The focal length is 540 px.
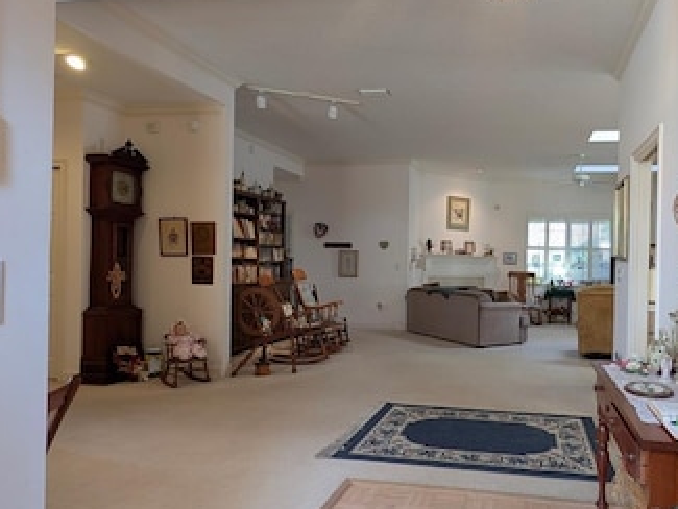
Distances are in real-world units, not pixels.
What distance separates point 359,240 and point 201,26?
555 cm

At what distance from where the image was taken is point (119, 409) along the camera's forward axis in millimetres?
4395

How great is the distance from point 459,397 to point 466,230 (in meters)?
6.04

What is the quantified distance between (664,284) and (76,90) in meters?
4.91

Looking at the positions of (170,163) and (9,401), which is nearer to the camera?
(9,401)

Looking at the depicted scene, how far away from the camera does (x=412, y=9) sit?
345cm

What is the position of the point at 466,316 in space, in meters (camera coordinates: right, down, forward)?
(1.78, 0.85, 7.19)

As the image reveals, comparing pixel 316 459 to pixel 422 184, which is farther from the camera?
pixel 422 184

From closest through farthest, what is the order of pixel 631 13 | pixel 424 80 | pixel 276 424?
pixel 631 13, pixel 276 424, pixel 424 80

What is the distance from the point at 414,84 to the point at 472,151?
3031 millimetres

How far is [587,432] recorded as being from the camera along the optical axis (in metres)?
3.37

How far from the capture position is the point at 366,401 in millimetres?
4405

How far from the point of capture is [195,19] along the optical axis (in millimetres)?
4069

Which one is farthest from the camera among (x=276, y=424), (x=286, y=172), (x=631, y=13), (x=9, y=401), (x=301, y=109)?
(x=286, y=172)

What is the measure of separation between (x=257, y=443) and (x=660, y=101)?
10.1 feet

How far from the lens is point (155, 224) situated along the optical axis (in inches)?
222

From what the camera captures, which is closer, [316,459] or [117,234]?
[316,459]

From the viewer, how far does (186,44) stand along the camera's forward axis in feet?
15.0

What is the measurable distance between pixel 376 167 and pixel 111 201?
477cm

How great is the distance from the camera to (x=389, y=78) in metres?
4.86

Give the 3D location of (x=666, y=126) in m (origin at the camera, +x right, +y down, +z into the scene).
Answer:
(1.64, -0.65, 2.43)

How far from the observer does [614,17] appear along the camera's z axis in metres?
3.18

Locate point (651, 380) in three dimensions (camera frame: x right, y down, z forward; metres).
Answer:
(1.22, 0.50, 1.89)
